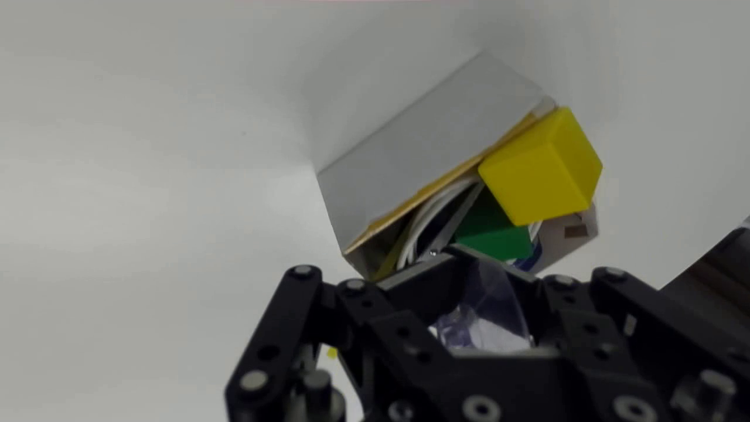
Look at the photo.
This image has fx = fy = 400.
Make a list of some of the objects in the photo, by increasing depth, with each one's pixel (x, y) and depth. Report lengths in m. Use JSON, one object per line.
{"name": "yellow cube", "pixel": [551, 169], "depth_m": 0.229}
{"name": "green block", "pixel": [486, 229], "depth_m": 0.296}
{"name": "gray cardboard box", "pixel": [387, 174], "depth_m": 0.300}

